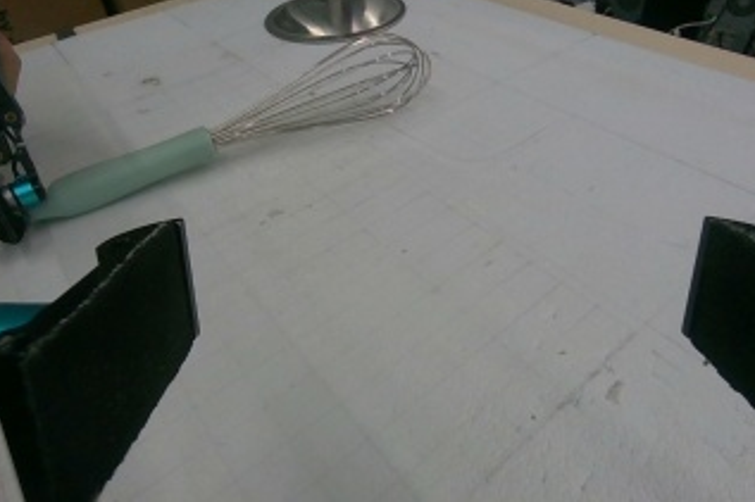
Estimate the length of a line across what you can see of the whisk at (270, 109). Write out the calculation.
True span ≈ 28.5 cm
Endpoints: (57, 179), (426, 59)
Apparent span = √((426 − 57)² + (179 − 59)²) = 388 px
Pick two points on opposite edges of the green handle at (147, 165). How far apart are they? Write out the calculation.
True span ≈ 11.2 cm
Endpoints: (32, 211), (211, 140)
Apparent span = √((211 − 32)² + (211 − 140)²) = 193 px
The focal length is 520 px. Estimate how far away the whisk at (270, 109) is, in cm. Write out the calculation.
Depth = focal length × true span ÷ apparent span = 520 × 28.5 ÷ 388 = 38.2 cm
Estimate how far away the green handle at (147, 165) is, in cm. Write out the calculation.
Depth = focal length × true span ÷ apparent span = 520 × 11.2 ÷ 193 = 30.2 cm
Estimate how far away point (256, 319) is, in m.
0.25
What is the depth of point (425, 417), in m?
0.20
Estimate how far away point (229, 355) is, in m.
0.23
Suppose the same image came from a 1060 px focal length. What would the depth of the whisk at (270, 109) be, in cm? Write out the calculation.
Depth = focal length × true span ÷ apparent span = 1060 × 28.5 ÷ 388 = 77.9 cm
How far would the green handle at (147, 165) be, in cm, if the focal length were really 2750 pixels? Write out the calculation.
Depth = focal length × true span ÷ apparent span = 2750 × 11.2 ÷ 193 = 159.6 cm
